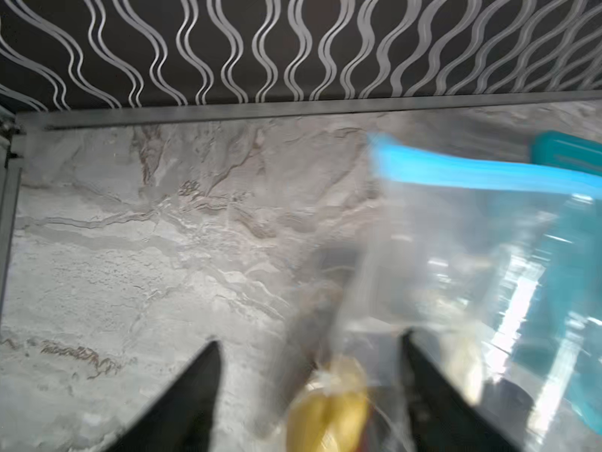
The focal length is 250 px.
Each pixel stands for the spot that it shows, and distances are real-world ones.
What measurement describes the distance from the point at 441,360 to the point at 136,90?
1.433 feet

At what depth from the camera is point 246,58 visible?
30.4 centimetres

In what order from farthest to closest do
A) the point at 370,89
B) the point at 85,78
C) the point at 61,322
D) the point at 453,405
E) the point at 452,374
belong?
the point at 370,89 → the point at 85,78 → the point at 61,322 → the point at 452,374 → the point at 453,405

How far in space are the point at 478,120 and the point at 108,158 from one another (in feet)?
1.73

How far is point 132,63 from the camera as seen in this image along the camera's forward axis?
0.944ft

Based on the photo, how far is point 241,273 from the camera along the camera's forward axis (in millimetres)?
288

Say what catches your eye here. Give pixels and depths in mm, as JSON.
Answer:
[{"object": "yellow potato", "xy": [329, 407], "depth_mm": 214}]

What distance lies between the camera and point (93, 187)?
0.954 feet

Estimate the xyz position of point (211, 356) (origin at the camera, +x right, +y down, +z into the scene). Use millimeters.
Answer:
(-30, 41, 89)

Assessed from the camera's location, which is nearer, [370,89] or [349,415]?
[349,415]

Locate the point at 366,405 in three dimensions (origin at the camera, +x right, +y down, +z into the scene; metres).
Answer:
(0.056, 0.140, 0.219)

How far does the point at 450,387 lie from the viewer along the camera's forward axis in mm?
69

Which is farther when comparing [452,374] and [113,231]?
[113,231]

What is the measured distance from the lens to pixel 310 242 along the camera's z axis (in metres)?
0.31

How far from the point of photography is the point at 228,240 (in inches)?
11.62

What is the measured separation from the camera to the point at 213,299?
0.914 ft

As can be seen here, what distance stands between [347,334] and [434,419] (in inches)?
8.86

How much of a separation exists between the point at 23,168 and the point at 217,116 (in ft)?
0.70
